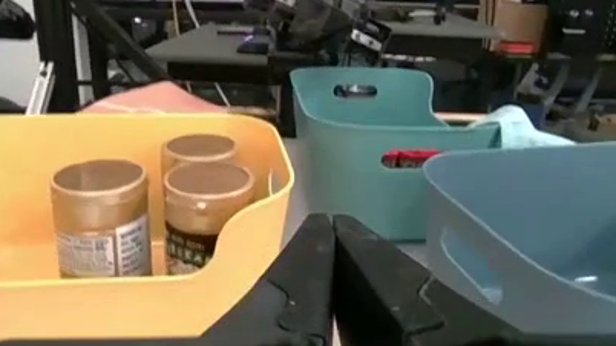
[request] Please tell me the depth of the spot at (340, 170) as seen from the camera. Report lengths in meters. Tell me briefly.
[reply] The z-distance from the camera to the spot at (340, 170) is 0.440 meters.
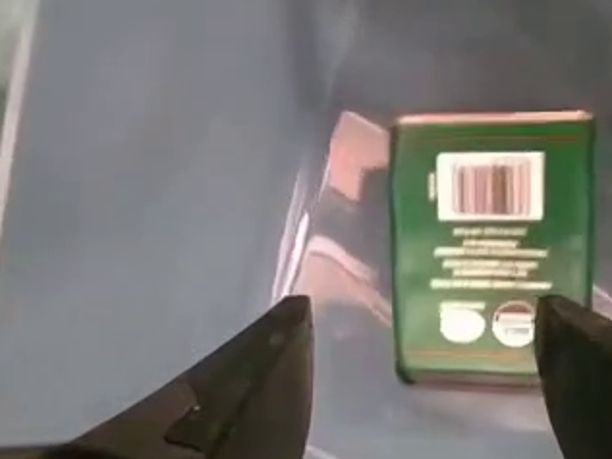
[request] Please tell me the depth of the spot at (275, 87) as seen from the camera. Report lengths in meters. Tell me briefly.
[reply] The z-distance from the camera to the spot at (275, 87) is 0.201 meters.
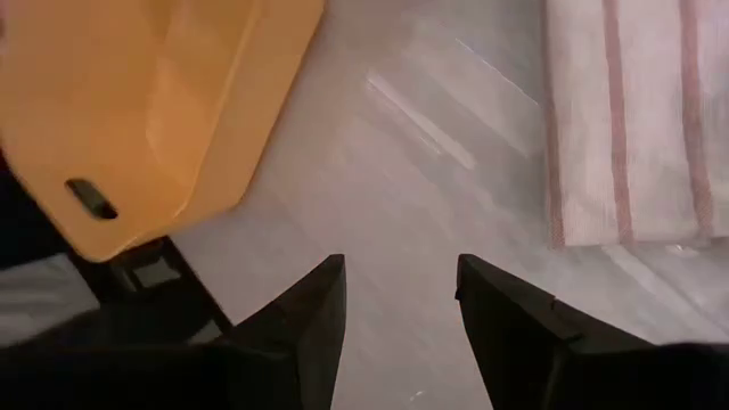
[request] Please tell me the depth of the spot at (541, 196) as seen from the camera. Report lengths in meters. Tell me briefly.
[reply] The z-distance from the camera to the spot at (541, 196) is 0.228 meters.
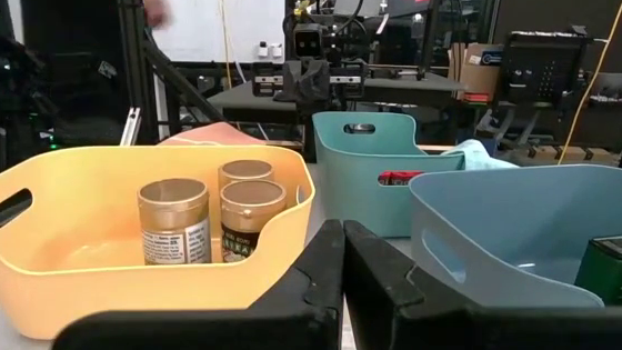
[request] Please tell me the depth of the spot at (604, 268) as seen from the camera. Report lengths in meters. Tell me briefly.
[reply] The z-distance from the camera to the spot at (604, 268) is 0.304 meters.
